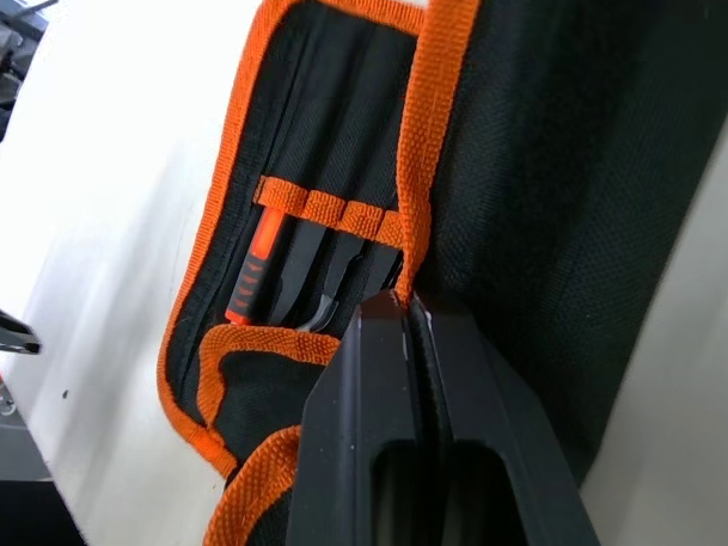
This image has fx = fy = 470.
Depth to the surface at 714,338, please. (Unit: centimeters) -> 8.6 centimeters
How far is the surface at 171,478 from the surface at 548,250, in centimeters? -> 16.8 centimeters
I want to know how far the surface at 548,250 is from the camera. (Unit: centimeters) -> 9.3 centimeters
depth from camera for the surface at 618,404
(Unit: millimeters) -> 92 millimeters
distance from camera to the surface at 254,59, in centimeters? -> 15.7 centimeters
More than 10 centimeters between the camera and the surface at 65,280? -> yes
